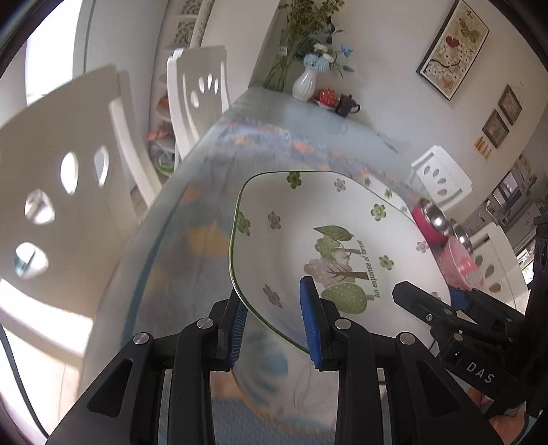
<question>52 inches: is the point at (391,76) farther than that from the camera?</question>
<answer>nope</answer>
<question>I want to know how far the point at (110,175) is from the camera. Use a full sentence.</question>
<answer>The point at (110,175) appears at a camera distance of 10 inches.</answer>
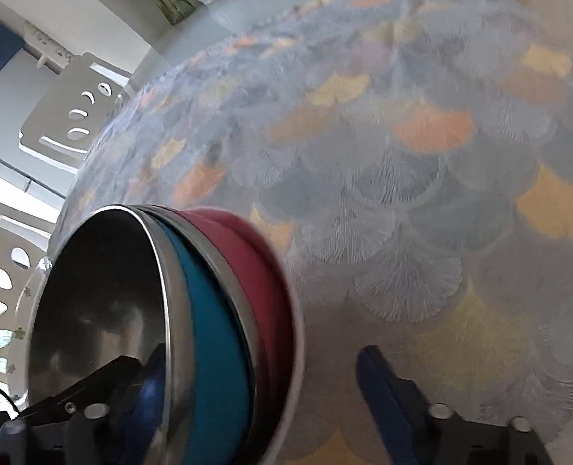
<question>7 inches: is the point at (248,194) farther than that from the camera?</question>
<answer>yep</answer>
<question>I want to know how far the point at (385,311) is from the camera. Use a full sentence.</question>
<answer>The point at (385,311) appears at a camera distance of 6 inches.</answer>
